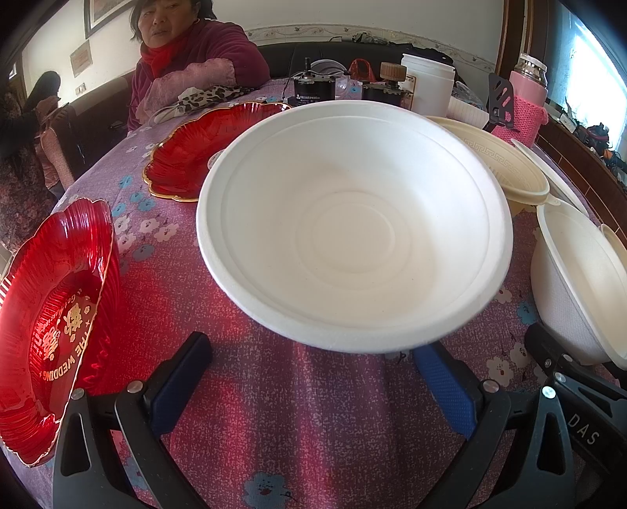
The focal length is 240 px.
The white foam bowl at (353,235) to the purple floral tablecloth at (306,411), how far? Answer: 10.4 centimeters or so.
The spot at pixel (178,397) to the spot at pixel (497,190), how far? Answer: 18.2 centimeters or so.
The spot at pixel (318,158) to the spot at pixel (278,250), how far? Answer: 7.2 centimeters or so.
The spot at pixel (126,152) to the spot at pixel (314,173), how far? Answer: 35.9 centimeters or so.
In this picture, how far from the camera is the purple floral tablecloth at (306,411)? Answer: Roughly 9.9 centimeters from the viewpoint.
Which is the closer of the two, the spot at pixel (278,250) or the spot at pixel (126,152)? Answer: The nearer one is the spot at pixel (278,250).
